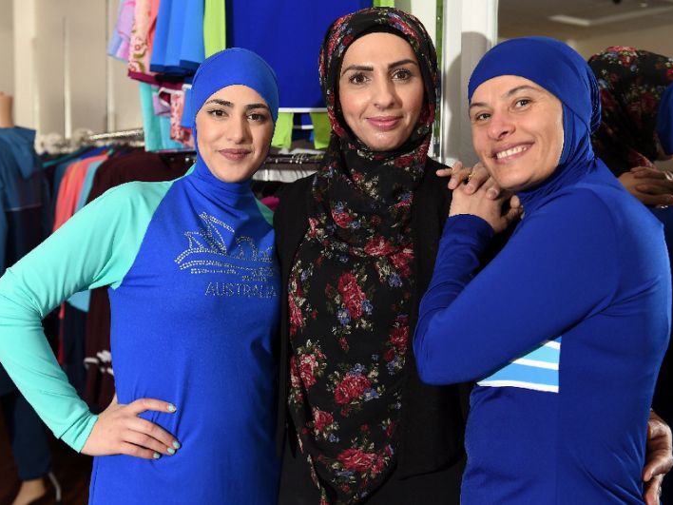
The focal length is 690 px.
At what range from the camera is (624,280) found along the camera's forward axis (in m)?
0.91

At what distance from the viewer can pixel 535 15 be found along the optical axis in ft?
26.2

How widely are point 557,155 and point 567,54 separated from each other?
0.53 ft

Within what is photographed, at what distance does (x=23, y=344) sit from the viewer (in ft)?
4.44

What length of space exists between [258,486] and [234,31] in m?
1.52

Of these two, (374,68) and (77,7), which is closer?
(374,68)

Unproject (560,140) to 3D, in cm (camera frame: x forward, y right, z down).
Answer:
(103, 33, -17)

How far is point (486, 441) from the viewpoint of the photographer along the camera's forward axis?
1.06 meters

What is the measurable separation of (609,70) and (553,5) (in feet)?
20.6

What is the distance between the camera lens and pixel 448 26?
1.86 metres

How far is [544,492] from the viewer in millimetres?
993

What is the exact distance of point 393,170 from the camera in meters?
1.42

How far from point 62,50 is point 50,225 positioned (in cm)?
231

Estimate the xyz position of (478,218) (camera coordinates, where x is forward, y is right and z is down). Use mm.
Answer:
(1183, 242, -58)

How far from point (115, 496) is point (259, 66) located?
0.91m

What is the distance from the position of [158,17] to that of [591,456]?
2.13m

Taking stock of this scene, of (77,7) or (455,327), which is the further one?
(77,7)

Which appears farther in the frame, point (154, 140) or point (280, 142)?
point (154, 140)

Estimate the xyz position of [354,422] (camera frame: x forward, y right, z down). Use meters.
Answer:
(1.34, 0.03, 0.33)

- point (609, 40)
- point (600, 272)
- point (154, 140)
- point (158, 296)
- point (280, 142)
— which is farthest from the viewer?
point (609, 40)

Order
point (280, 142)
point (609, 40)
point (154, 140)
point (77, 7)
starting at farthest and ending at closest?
point (609, 40) → point (77, 7) → point (154, 140) → point (280, 142)

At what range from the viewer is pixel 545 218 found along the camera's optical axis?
0.95 meters

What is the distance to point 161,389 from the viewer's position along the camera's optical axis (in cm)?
133
